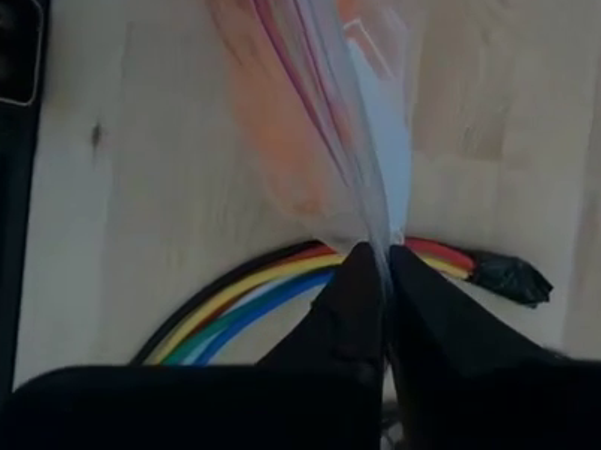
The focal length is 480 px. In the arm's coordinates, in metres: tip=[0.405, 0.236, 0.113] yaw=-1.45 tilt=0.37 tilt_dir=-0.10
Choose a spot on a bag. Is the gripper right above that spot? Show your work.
Bag: pixel (325, 180)
Where the gripper would land: (332, 223)
Offset right in the picture ≈ -0.004 m
Offset up in the picture ≈ 0.020 m
Picture right, in the arm's axes = (cos(yaw), sin(yaw)) = (cos(-1.45), sin(-1.45)) = (0.121, -0.993)
Picture up, in the arm's axes = (-sin(yaw), cos(yaw)) = (0.993, 0.121)
Move = offset right × picture right + offset up × picture up = -0.004 × (0.121, -0.993) + 0.020 × (0.993, 0.121) = (0.019, 0.006) m
New position = tip + move = (0.405, 0.236) + (0.019, 0.006) = (0.424, 0.242) m
Distance to move = √(0.019² + 0.006²) = 0.01992 m
Lined up (within 0.02 m)? 0.01992 < 0.02, so yes
